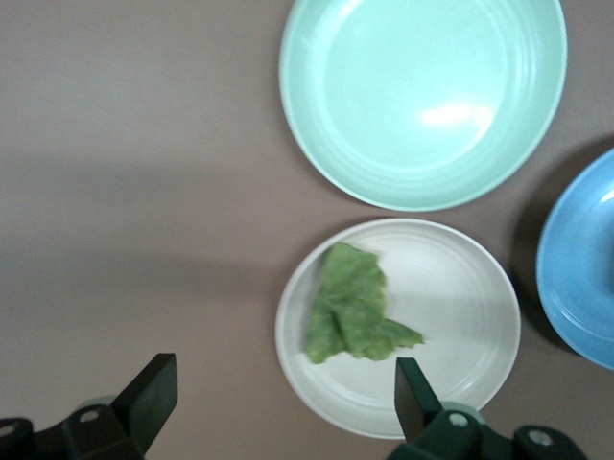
Compute the left/right, up/down and forward/back components of the move to the blue plate @ (577,243), in the hand frame. Measure in cm. Positive means right and down and forward.
[+22.1, -4.3, +13.1]
